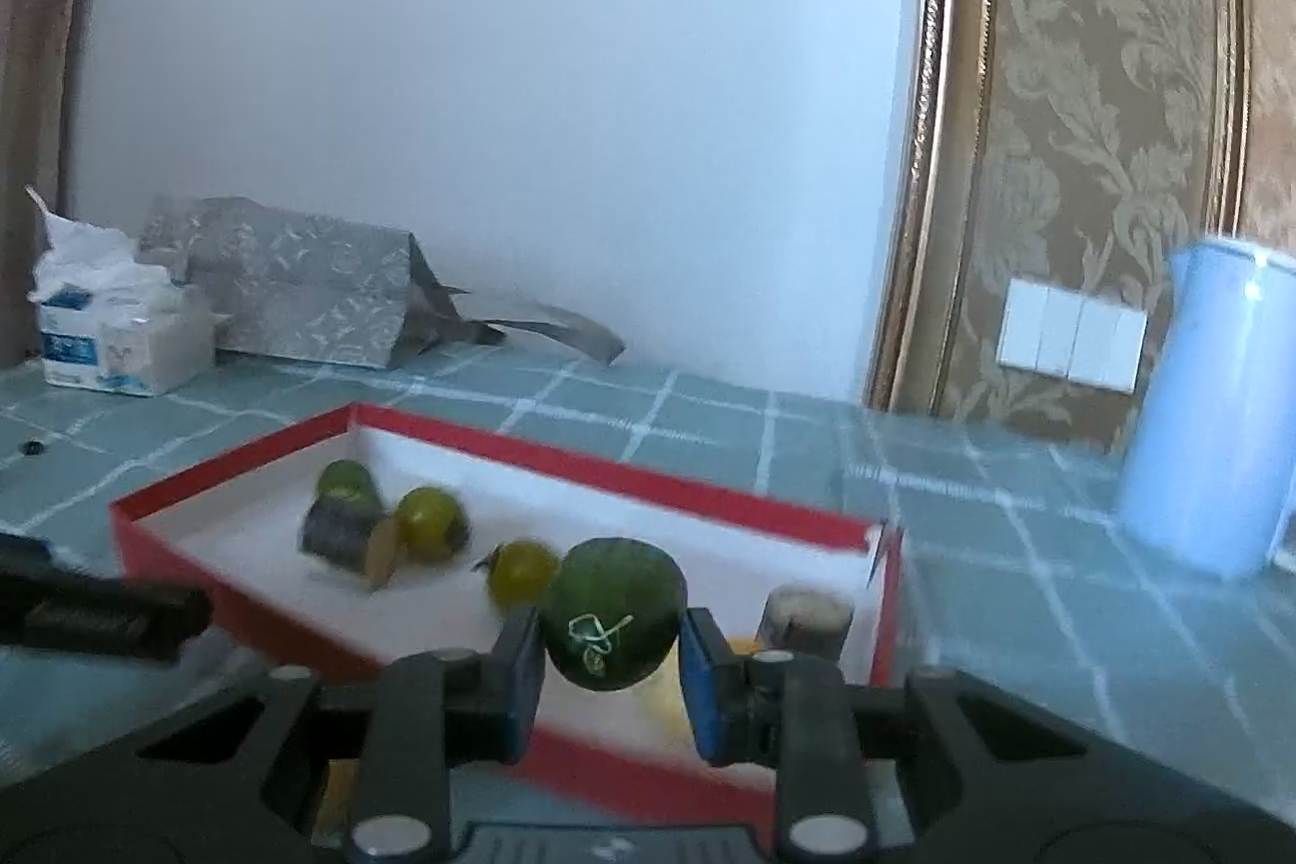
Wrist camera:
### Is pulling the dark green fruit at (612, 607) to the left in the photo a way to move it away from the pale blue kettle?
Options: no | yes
yes

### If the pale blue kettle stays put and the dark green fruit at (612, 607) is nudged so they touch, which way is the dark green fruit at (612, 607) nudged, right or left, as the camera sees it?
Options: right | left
right

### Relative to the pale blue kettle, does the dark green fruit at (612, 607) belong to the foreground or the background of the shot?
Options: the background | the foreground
the foreground

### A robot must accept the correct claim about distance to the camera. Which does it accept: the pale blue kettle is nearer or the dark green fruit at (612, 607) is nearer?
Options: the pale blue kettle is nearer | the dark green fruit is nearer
the dark green fruit is nearer

